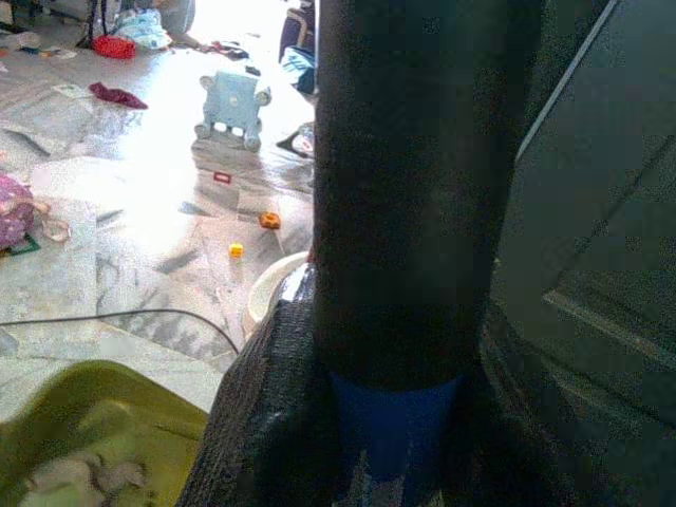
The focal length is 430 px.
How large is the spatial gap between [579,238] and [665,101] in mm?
159

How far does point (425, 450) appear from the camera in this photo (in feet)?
0.212

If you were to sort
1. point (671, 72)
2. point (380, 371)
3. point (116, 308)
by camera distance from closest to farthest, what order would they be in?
point (380, 371), point (671, 72), point (116, 308)

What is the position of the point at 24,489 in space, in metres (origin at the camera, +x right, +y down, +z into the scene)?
(-0.315, 0.243, 0.439)

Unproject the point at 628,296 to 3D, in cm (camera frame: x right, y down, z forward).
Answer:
(34.6, 5.4, 50.2)

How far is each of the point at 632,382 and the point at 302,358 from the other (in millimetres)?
630

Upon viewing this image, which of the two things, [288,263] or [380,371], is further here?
[288,263]

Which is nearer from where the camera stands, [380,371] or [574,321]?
[380,371]

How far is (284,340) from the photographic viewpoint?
65 millimetres

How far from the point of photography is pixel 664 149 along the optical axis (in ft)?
1.424

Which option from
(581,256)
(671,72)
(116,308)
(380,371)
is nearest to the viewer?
(380,371)

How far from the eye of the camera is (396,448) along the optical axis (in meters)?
0.063

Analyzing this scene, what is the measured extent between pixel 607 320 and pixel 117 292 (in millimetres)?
1051

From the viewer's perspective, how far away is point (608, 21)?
1.347ft

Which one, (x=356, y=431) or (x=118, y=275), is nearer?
(x=356, y=431)

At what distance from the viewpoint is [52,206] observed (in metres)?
1.263

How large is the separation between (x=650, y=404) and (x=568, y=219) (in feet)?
0.879

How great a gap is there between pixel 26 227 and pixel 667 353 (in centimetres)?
131.5

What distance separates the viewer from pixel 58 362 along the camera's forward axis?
88.1 cm

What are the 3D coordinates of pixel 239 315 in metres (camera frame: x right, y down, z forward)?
(-0.263, 0.177, 1.163)

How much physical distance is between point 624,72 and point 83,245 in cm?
124.6

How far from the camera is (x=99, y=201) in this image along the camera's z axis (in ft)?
4.451

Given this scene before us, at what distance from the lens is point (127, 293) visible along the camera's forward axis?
1.093 metres
